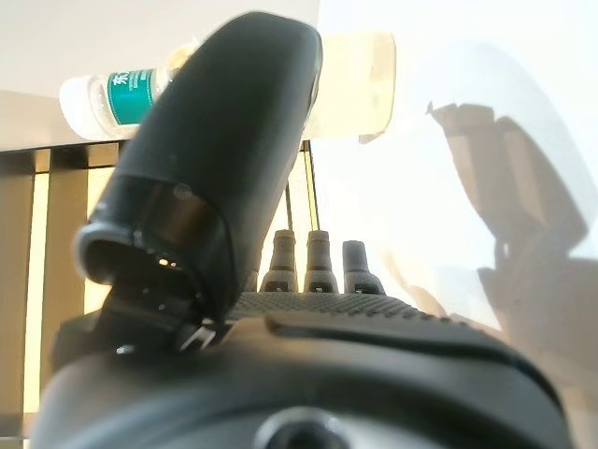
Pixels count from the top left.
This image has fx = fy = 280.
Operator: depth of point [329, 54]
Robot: 0.169 m.
